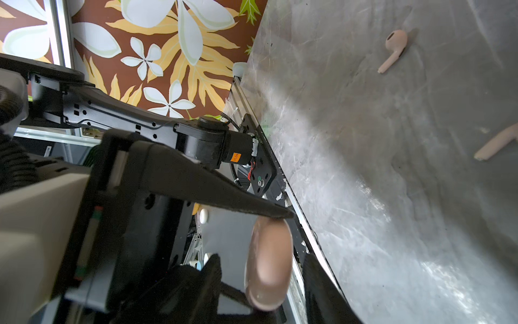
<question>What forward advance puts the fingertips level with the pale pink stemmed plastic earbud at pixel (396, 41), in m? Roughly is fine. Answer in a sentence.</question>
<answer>The forward distance from the fingertips along the gripper's pointing direction to the pale pink stemmed plastic earbud at pixel (396, 41) is 0.12 m.</answer>
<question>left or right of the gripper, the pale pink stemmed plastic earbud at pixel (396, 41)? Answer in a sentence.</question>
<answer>Relative to the gripper, the pale pink stemmed plastic earbud at pixel (396, 41) is on the right.</answer>
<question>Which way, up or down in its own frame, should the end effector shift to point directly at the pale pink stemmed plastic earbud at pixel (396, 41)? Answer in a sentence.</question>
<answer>For pointing at the pale pink stemmed plastic earbud at pixel (396, 41), the required vertical shift in the gripper's own frame is up.</answer>
